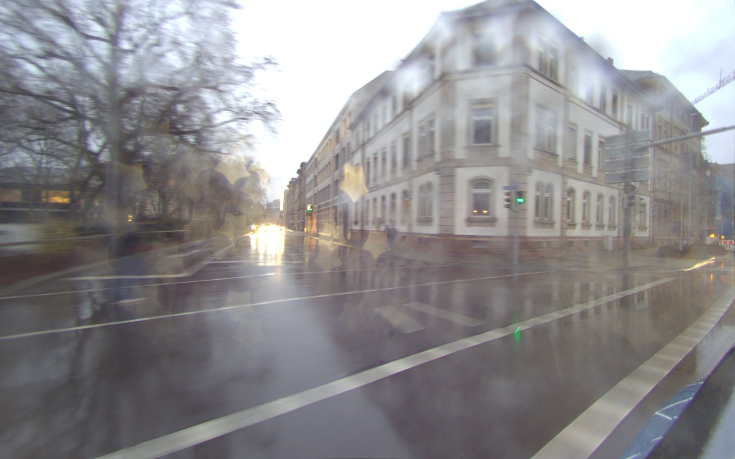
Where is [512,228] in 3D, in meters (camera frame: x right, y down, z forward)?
(7.41, 0.17, 18.80)

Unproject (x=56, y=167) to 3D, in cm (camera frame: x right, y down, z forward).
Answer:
(-2682, -486, 3331)

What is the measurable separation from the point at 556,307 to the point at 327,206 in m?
42.9

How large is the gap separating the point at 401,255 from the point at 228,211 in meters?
35.2

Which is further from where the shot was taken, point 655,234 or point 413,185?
point 655,234

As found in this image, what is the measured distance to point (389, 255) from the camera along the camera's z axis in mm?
21379

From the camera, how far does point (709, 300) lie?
331 inches

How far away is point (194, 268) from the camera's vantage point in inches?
481

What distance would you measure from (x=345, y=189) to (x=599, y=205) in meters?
27.4

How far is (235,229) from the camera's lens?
50474 millimetres

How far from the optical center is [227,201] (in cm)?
5606

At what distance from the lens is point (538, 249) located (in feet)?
64.6

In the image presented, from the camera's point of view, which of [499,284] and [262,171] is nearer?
[499,284]

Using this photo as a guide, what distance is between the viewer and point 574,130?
75.5 ft

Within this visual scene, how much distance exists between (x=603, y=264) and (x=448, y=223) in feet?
23.2

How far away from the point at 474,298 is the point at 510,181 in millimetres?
5939

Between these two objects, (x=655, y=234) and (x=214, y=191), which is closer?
(x=655, y=234)

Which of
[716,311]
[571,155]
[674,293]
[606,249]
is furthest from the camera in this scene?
[606,249]

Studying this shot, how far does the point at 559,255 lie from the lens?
64.4ft

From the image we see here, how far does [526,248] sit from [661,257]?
7.60 metres

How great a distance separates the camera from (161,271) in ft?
37.8

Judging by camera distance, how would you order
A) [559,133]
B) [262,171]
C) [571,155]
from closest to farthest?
1. [559,133]
2. [571,155]
3. [262,171]

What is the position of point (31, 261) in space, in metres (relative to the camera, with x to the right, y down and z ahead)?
(-8.25, 0.87, 9.47)
